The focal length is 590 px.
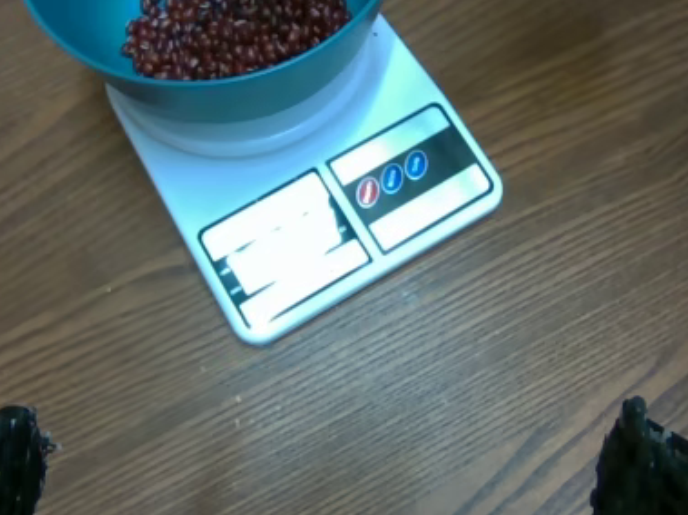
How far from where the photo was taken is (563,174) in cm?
31.6

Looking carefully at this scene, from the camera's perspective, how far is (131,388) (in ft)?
0.933

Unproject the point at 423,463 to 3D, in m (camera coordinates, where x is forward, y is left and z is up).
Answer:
(0.274, -0.036, -0.094)

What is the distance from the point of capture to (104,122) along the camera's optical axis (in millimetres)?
329

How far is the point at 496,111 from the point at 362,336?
147 mm

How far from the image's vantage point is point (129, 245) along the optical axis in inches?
12.05

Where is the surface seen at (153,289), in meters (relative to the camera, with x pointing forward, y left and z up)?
(0.299, 0.097, -0.016)

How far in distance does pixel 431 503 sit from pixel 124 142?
0.802 feet

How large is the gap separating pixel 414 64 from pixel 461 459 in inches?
7.87

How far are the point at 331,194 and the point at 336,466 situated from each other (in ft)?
0.421

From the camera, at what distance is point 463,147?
0.987 feet

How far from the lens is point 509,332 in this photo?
29.1cm

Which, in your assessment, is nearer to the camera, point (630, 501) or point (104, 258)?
point (630, 501)

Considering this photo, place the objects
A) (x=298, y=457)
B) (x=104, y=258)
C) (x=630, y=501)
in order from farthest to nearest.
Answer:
(x=104, y=258), (x=298, y=457), (x=630, y=501)

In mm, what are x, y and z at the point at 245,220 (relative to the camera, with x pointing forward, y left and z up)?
(287, 48, 18)

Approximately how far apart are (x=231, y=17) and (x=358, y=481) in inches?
9.21

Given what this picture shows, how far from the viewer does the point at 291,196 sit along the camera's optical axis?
0.291m

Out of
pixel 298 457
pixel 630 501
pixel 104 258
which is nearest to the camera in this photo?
pixel 630 501

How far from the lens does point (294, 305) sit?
0.919 ft

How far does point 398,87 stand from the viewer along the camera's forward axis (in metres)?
0.307

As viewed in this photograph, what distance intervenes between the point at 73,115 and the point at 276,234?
0.148 meters

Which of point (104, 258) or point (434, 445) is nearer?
point (434, 445)
